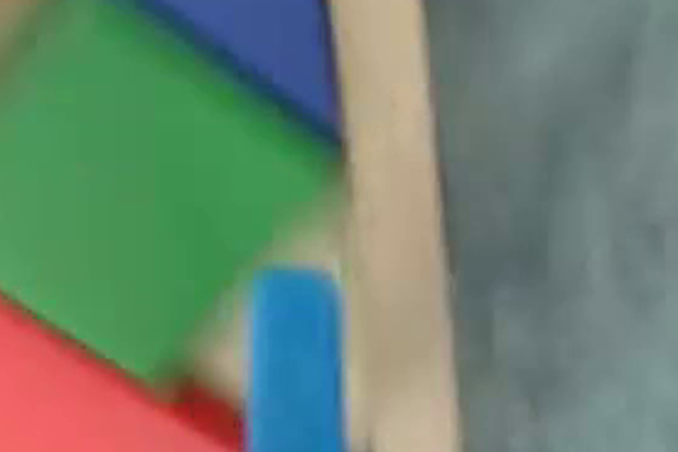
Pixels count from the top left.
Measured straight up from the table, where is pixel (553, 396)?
0.0 centimeters
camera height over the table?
12.5 centimeters
